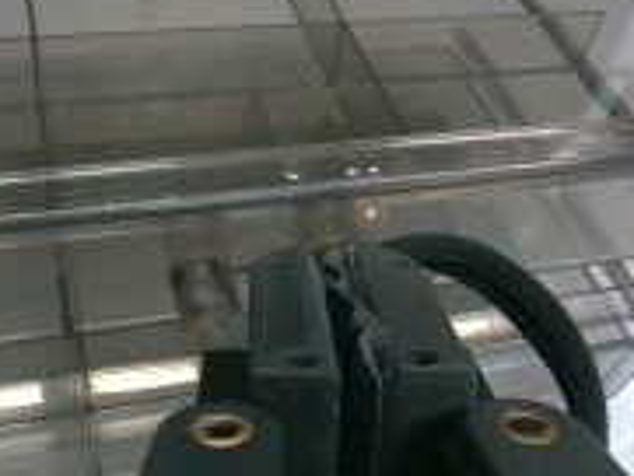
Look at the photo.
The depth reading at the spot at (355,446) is 86 millimeters.
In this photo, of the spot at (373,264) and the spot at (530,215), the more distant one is the spot at (530,215).
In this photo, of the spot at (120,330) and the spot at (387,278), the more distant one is the spot at (120,330).
